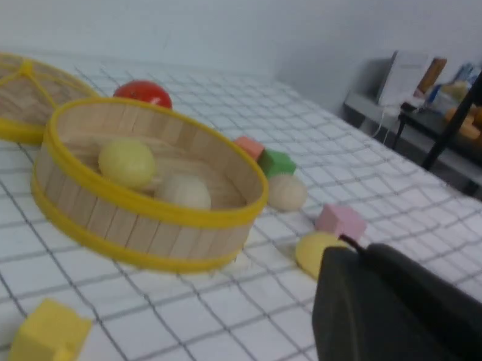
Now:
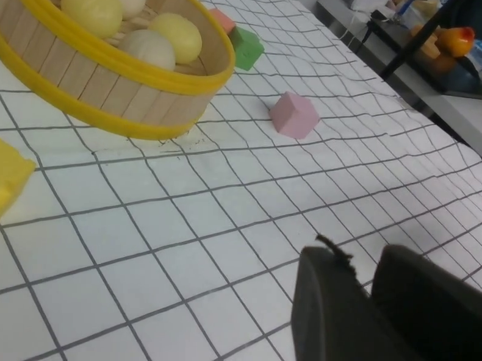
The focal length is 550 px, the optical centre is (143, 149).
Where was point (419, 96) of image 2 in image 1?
[469, 178]
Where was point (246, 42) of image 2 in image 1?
[277, 163]
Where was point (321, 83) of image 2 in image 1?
[361, 186]
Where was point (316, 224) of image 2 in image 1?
hidden
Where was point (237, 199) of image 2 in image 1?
[296, 320]
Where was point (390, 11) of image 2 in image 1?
[419, 100]
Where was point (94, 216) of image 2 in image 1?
[155, 360]
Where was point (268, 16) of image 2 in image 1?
[296, 130]
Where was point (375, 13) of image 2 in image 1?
[404, 105]
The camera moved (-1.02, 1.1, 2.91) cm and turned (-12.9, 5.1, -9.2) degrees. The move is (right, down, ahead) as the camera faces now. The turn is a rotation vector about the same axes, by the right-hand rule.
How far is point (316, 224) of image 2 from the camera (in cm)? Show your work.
Match in image 1: hidden, so can't triangulate
Estimated depth: about 50.8 cm
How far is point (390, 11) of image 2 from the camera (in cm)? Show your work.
Match in image 1: (419, 100)
Lens distortion: small
Corrected for the turn = (419, 100) rotated by (12.9, -5.1, 9.2) degrees = (383, 17)
Shift in x = 383 - 390 = -7 px, too small to triangulate
Estimated depth: about 166.2 cm
